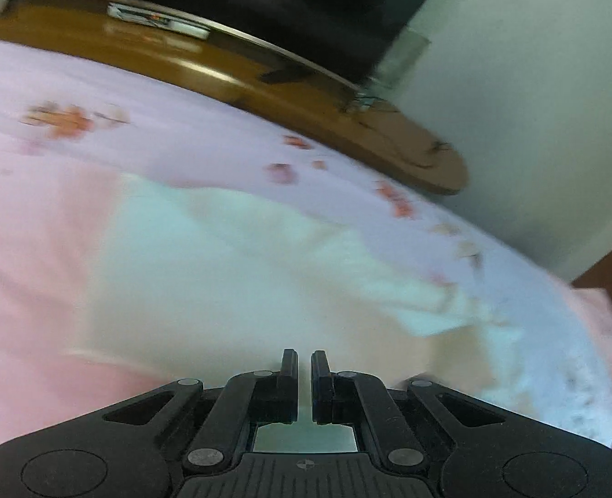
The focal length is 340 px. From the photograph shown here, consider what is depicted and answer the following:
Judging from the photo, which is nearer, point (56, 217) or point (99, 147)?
point (56, 217)

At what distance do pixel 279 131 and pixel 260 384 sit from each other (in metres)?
0.347

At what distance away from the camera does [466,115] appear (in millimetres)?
1038

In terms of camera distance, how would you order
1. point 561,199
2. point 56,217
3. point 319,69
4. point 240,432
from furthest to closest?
1. point 561,199
2. point 319,69
3. point 56,217
4. point 240,432

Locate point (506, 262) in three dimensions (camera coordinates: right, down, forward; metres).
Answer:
(0.346, 0.018, 0.521)

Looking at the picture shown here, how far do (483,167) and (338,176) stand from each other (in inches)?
41.13

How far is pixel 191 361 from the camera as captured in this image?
175 millimetres

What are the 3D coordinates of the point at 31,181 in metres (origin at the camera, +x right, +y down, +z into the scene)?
(-0.196, -0.053, 0.184)

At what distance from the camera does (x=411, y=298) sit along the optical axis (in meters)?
0.310

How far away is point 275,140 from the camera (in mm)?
373

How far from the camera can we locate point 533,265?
1.998 feet

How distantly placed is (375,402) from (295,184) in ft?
0.904

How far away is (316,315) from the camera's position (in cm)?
23.9

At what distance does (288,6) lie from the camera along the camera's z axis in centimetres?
62.5

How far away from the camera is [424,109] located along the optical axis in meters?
1.035

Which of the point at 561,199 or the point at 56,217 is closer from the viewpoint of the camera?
the point at 56,217

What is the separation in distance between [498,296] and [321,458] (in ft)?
1.495

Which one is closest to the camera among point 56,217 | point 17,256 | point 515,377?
point 17,256

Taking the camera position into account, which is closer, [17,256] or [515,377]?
[17,256]

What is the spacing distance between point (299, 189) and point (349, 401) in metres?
0.260

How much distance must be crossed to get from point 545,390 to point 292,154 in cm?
45.3

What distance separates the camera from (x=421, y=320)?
0.973ft

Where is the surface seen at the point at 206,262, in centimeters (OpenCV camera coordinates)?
(-6.7, 0.8, 22.2)
